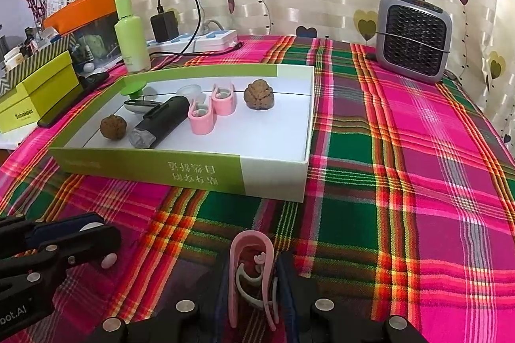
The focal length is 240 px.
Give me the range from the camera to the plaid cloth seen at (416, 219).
Depth: 13.5 centimeters.

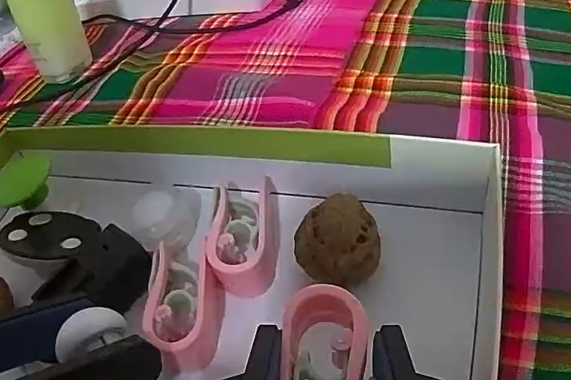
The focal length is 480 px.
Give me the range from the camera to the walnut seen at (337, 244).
Depth: 14.9 centimeters.

